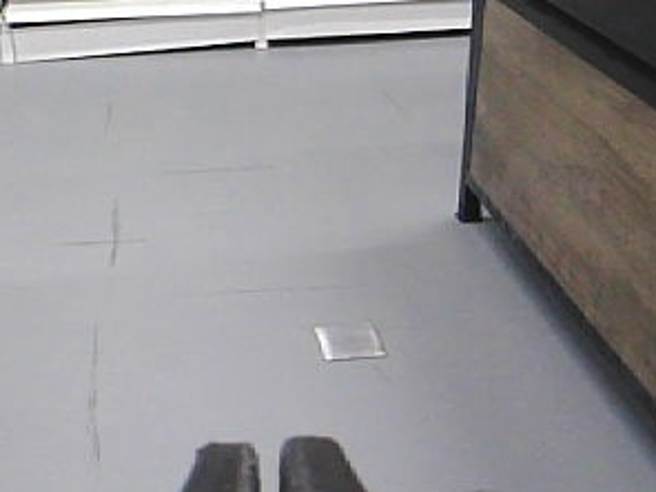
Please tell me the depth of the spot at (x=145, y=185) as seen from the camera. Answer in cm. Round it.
280 cm

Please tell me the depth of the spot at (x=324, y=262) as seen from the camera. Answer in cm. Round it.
238 cm

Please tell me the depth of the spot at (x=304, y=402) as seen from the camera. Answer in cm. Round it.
188 cm

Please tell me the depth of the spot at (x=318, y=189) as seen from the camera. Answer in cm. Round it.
276 cm

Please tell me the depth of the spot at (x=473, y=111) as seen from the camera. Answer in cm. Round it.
243 cm

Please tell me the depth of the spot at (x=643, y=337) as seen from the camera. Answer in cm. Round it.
169 cm

